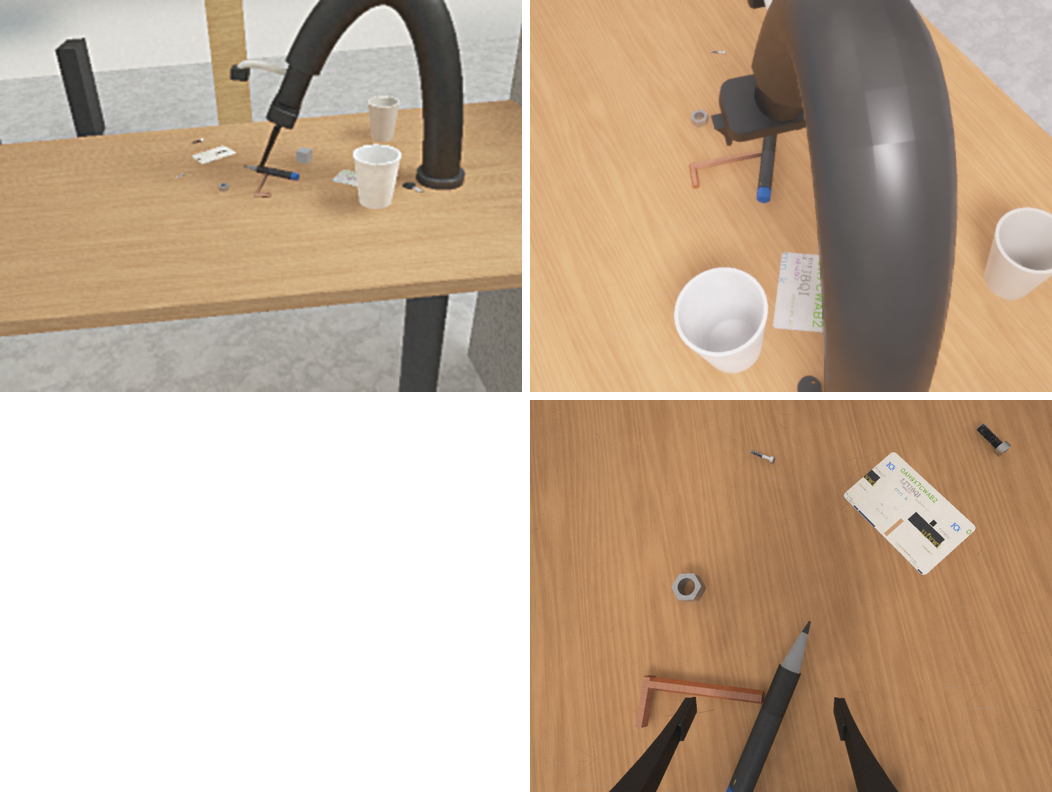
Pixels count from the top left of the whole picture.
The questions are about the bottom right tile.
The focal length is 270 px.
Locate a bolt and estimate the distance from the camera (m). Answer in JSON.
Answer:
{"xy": [764, 457], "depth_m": 0.209}

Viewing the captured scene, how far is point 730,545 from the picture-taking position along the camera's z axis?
0.20 metres

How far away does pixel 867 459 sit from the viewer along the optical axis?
0.683ft

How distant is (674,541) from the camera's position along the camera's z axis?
0.21 m

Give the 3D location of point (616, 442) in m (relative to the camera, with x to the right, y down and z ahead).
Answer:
(-0.147, -0.129, 0.224)

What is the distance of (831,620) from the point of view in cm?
19.2

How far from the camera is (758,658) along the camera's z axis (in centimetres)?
19.2

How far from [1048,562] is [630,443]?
1.103 ft

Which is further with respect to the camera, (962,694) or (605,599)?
(605,599)

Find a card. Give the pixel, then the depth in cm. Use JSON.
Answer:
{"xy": [909, 513], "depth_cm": 19.9}

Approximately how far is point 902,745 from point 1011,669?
0.09 metres

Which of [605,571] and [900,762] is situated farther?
[605,571]

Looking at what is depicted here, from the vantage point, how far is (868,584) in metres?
0.19

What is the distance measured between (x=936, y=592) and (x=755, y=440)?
0.18 meters

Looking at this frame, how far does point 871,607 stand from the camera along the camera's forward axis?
0.19 metres

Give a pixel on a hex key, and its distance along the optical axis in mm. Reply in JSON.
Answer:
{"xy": [689, 689], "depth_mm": 184}

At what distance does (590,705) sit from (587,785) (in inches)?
2.09

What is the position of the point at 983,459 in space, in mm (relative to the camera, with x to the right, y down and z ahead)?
(147, -104, 203)

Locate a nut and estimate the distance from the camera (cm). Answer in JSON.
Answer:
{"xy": [683, 582], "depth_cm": 19.8}

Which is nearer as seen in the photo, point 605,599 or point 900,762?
point 900,762

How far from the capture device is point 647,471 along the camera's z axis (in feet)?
0.72

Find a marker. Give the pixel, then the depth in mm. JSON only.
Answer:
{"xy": [769, 719], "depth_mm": 170}
